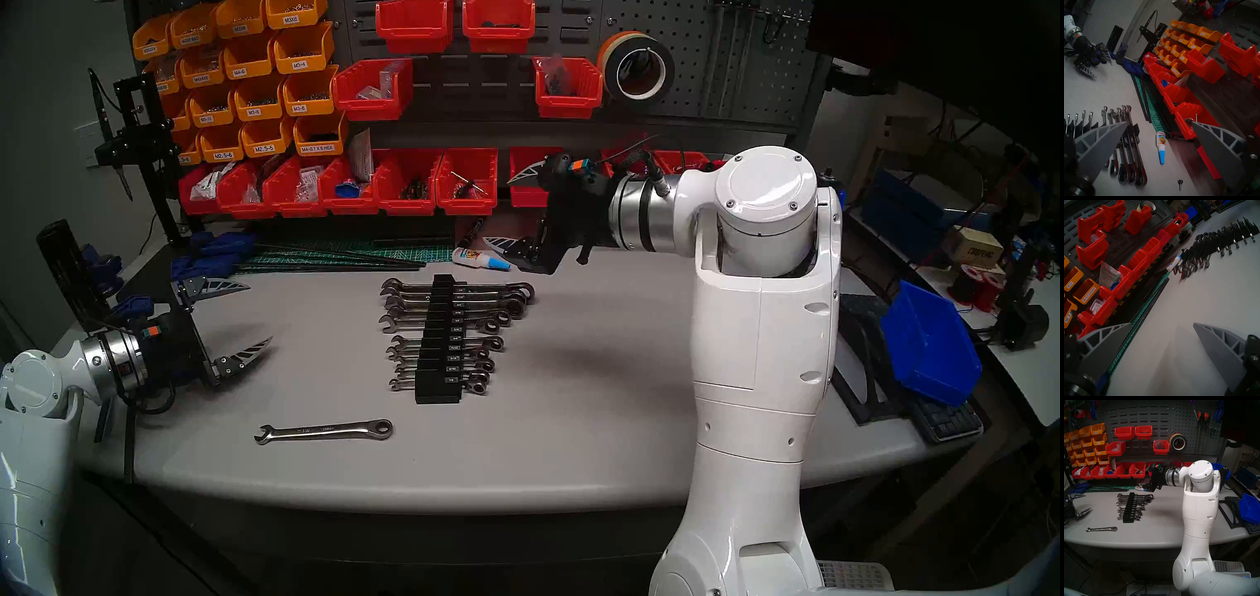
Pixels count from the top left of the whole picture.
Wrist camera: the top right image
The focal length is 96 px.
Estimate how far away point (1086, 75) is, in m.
0.362
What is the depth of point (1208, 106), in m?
0.434
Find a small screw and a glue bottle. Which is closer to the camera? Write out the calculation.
Small screw: at (1179, 184), depth ≈ 24.2 cm
Glue bottle: at (1161, 145), depth ≈ 30.3 cm
Depths: 24.2 < 30.3
Answer: small screw
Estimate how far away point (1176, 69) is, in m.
0.550
